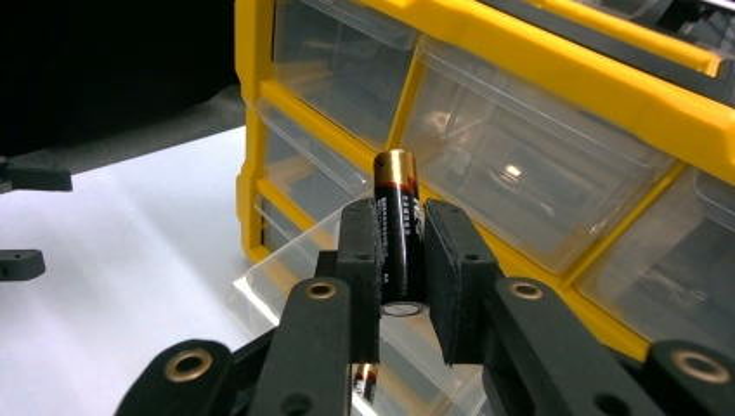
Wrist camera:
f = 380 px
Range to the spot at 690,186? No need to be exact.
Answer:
Approximately 5 in.
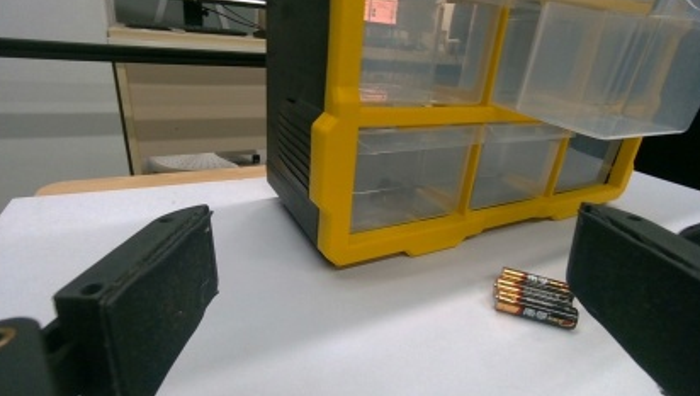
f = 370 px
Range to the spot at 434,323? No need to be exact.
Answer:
Approximately 9 in.
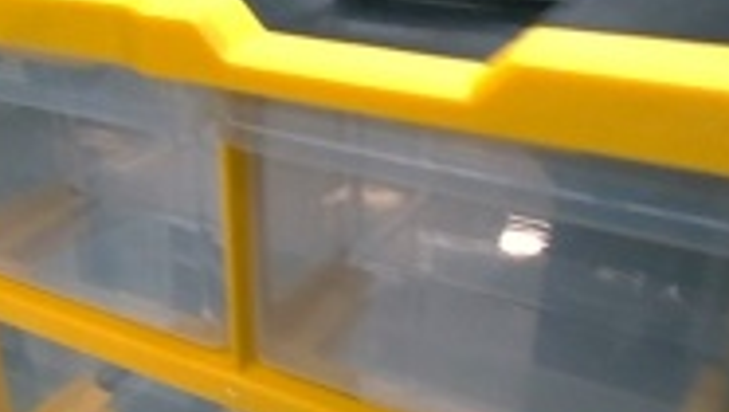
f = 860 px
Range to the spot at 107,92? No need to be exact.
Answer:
Approximately 8 in.
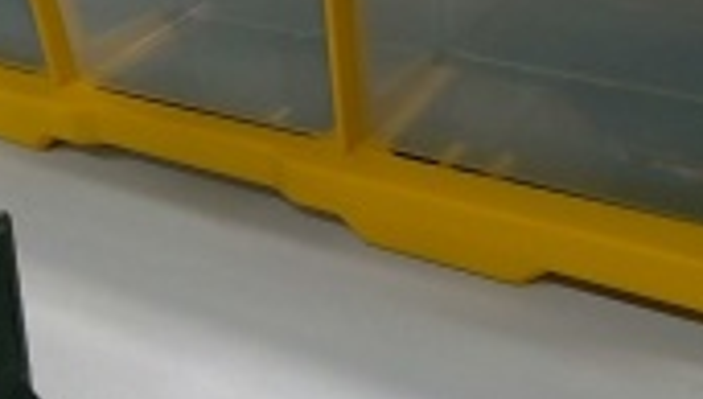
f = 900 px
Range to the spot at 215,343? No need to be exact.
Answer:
Approximately 9 in.
